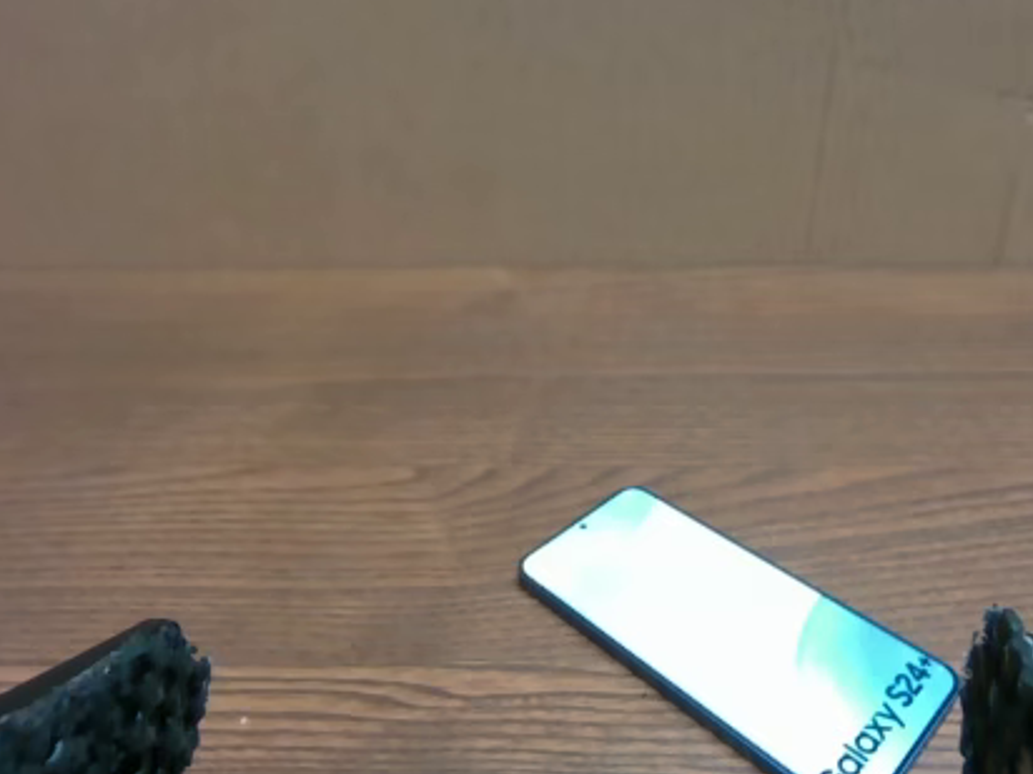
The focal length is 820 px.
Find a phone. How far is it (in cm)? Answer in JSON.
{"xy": [823, 697], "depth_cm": 27.9}
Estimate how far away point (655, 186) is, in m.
0.597
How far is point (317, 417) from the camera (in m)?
0.447
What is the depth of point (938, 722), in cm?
27.2
